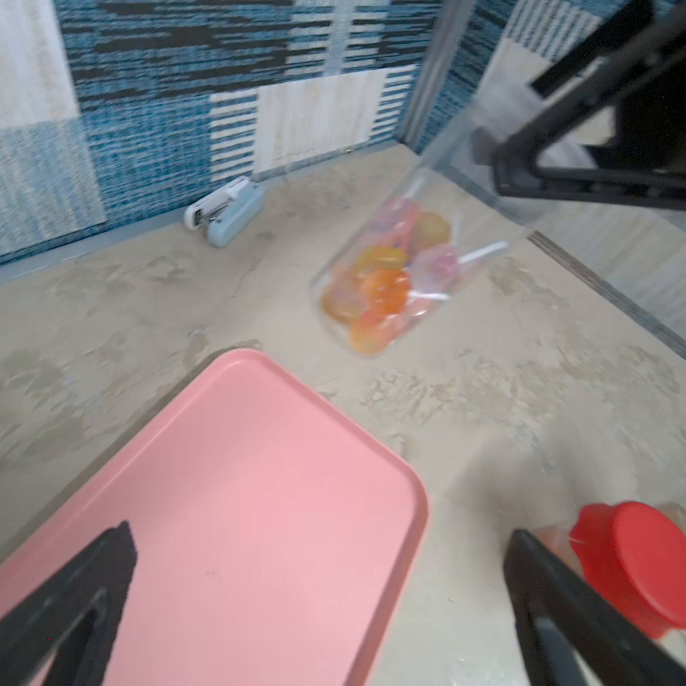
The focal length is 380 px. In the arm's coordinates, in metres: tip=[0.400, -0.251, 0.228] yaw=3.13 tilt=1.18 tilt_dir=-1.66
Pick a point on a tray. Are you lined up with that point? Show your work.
Tray: at (240, 475)
Going straight down, the gripper lands at: (257, 628)
Gap right in the image ≈ -0.023 m
Gap up in the image ≈ 0.091 m
Image right, in the arm's axes = (cos(yaw), sin(yaw)) = (cos(3.13), sin(3.13)) = (-1.000, 0.012)
Image up, in the arm's axes = (-sin(yaw), cos(yaw)) = (-0.012, -1.000)
Move = gap right × image right + gap up × image up = -0.023 × (-1.000, 0.012) + 0.091 × (-0.012, -1.000) = (0.022, -0.091) m
New position = tip + move = (0.400, -0.251) + (0.022, -0.091) = (0.422, -0.342) m
Distance to move = √(0.022² + (-0.091)²) = 0.094 m
Lined up (within 0.02 m)? 0.094 ≥ 0.02, so no
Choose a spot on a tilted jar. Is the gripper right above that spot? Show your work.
Tilted jar: at (418, 262)
Going straight down, the gripper lands at: (257, 628)
Gap right in the image ≈ 0.047 m
Gap up in the image ≈ 0.115 m
Image right, in the arm's axes = (cos(yaw), sin(yaw)) = (cos(3.13), sin(3.13)) = (-1.000, 0.012)
Image up, in the arm's axes = (-sin(yaw), cos(yaw)) = (-0.012, -1.000)
Move = gap right × image right + gap up × image up = 0.047 × (-1.000, 0.012) + 0.115 × (-0.012, -1.000) = (-0.048, -0.114) m
New position = tip + move = (0.400, -0.251) + (-0.048, -0.114) = (0.352, -0.365) m
Distance to move = √((-0.048)² + (-0.114)²) = 0.124 m
Lined up (within 0.02 m)? 0.124 ≥ 0.02, so no
